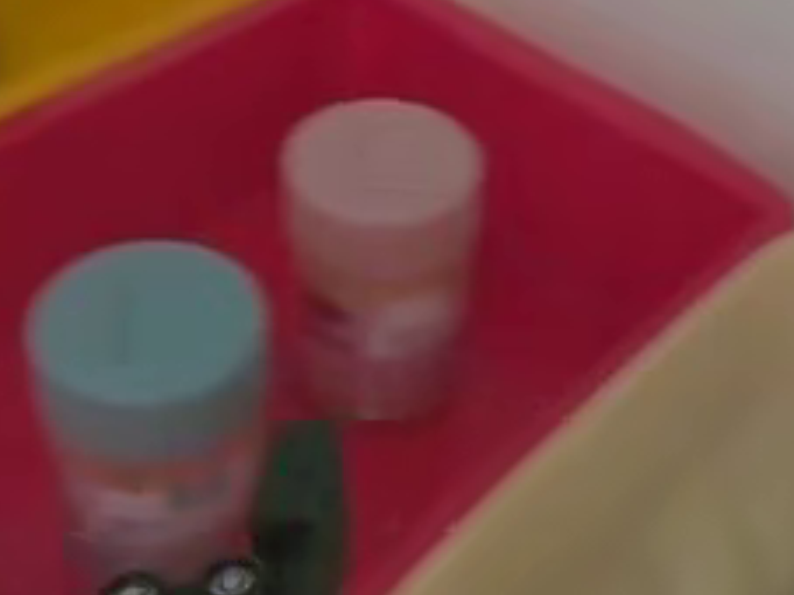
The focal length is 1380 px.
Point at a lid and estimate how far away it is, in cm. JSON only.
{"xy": [141, 341], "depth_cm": 29.0}
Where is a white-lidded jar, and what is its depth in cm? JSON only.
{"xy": [376, 173], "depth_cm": 34.4}
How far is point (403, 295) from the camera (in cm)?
35.2
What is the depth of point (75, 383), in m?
0.28
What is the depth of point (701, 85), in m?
0.45
